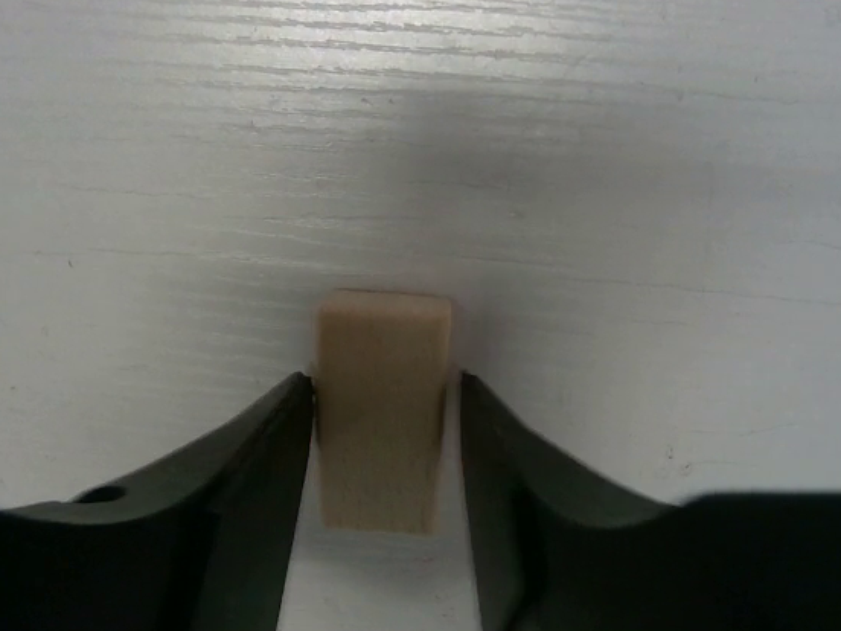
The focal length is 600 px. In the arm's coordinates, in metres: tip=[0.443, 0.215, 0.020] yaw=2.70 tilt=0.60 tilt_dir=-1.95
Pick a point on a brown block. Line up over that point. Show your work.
Brown block: pixel (384, 342)
Going straight down, the gripper lands at: (385, 387)
Error right in the image ≈ 0.000 m
Error up in the image ≈ 0.016 m
Image right, in the arm's axes = (cos(yaw), sin(yaw)) = (cos(2.70), sin(2.70)) = (-0.904, 0.427)
Image up, in the arm's axes = (-sin(yaw), cos(yaw)) = (-0.427, -0.904)
Move = error right × image right + error up × image up = 0.000 × (-0.904, 0.427) + 0.016 × (-0.427, -0.904) = (-0.007, -0.014) m
New position = tip + move = (0.443, 0.215) + (-0.007, -0.014) = (0.436, 0.201) m
Length of the move = √((-0.007)² + (-0.014)²) = 0.016 m
Lined up before moving (within 0.02 m)? 0.016 < 0.02, so yes
